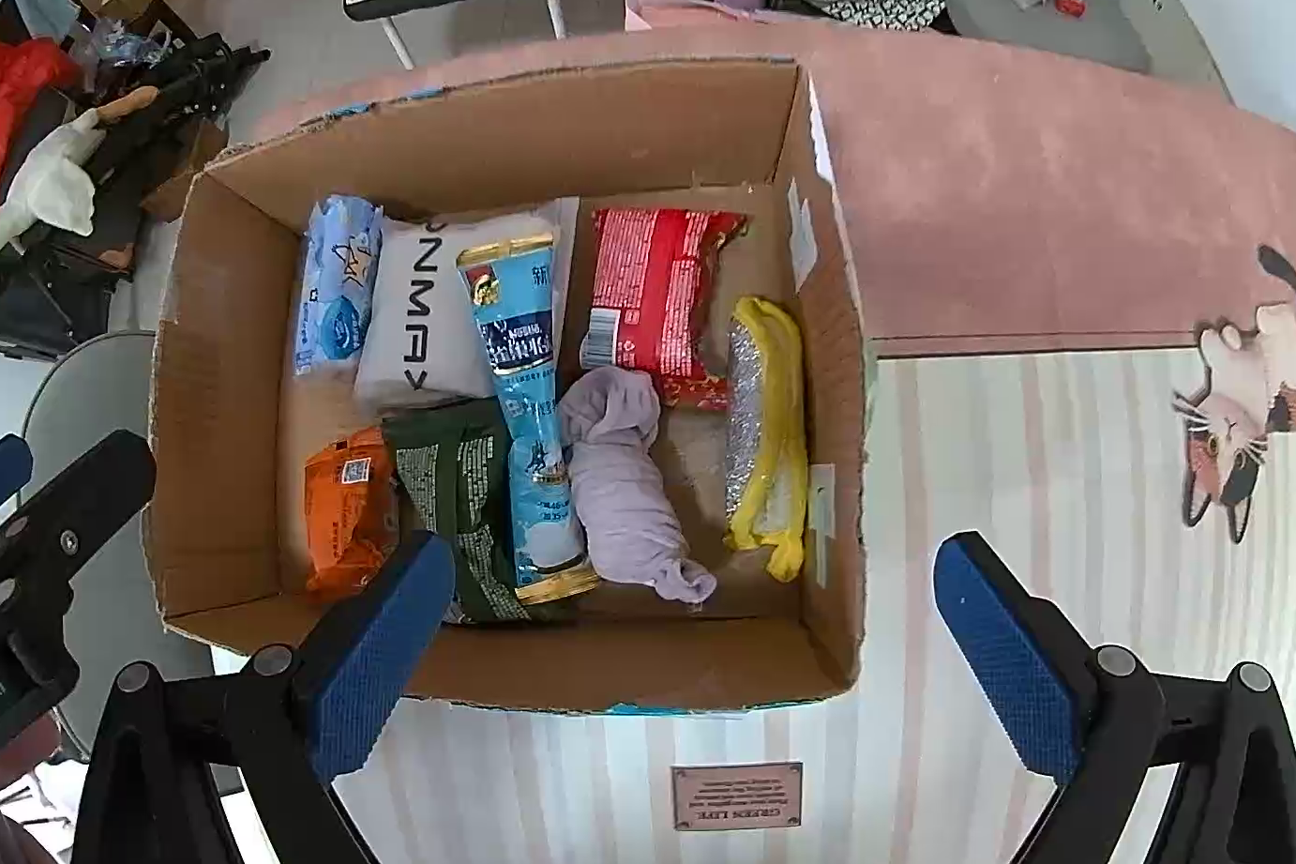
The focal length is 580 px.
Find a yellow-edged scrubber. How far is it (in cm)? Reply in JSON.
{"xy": [768, 428], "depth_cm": 24.5}
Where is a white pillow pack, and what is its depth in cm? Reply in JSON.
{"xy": [435, 315], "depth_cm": 25.7}
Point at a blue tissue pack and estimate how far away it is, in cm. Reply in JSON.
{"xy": [337, 296], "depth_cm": 25.6}
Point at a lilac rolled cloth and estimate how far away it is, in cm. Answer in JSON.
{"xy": [627, 484], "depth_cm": 25.5}
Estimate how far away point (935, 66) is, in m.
0.35
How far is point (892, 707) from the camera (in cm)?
27.2
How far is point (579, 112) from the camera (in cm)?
25.3
